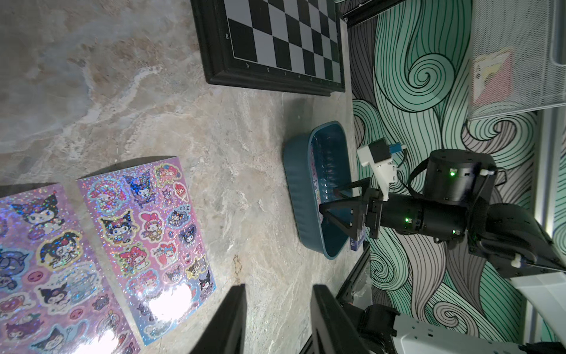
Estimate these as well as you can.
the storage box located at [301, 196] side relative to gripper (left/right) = Right
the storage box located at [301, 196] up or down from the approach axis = Down
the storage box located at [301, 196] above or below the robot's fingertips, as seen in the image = Above
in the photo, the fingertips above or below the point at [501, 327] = Above
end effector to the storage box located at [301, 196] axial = 0.247 meters
